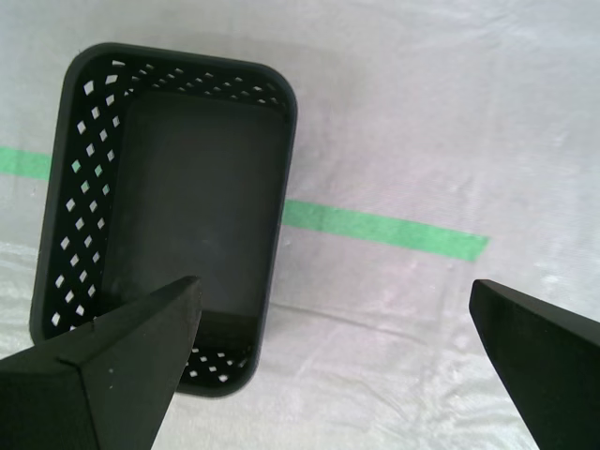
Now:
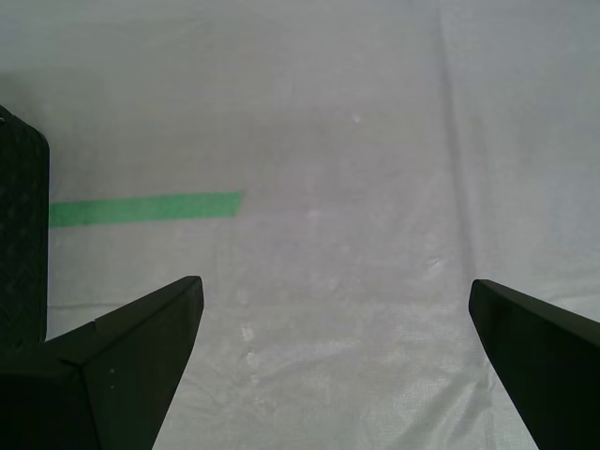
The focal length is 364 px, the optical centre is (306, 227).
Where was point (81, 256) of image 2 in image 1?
[309, 261]
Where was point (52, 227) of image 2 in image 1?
[284, 223]
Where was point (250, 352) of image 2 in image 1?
[455, 395]
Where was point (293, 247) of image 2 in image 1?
hidden
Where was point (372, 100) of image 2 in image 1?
out of view
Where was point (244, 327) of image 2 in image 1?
[456, 370]
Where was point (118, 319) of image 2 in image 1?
on the gripper
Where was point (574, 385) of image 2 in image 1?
on the gripper
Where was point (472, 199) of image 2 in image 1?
out of view
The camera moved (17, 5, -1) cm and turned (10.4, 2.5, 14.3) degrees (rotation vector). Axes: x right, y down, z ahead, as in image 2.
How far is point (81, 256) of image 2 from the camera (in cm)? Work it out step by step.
In image 1: (309, 261)
Lens distortion: small
With the camera's turn undone = (309, 261) rotated by (-10.4, -2.5, -14.3) degrees = (310, 329)
Parallax in x = 310 − 81 = 229 px
Pixels from centre = 310 − 306 = 4 px
Depth = (focal length × move right − pixels from centre × move ahead) / parallax = (364 × 17 − 4 × (-1)) / 229 = (6188 − (-4)) / 229 = 6192 / 229 = 27.0 cm
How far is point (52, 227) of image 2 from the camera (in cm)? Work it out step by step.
In image 1: (284, 223)
Lens distortion: small
With the camera's turn undone = (284, 223) rotated by (-10.4, -2.5, -14.3) degrees = (276, 297)
Parallax in x = 276 − 52 = 224 px
Pixels from centre = 276 − 306 = -30 px
Depth = (focal length × move right − pixels from centre × move ahead) / parallax = (364 × 17 − (-30) × (-1)) / 224 = (6188 − 30) / 224 = 6158 / 224 = 27.5 cm
